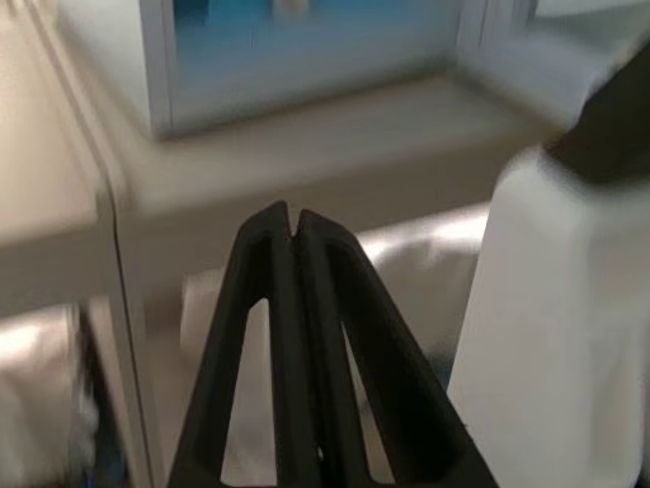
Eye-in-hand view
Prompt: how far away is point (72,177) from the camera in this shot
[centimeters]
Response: 74.8 cm

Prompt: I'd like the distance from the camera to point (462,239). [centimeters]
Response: 110.5 cm

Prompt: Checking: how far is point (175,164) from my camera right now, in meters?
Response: 0.775 m

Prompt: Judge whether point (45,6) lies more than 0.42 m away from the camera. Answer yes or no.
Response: yes

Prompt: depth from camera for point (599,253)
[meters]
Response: 0.415 m

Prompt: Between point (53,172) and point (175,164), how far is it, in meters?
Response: 0.114 m

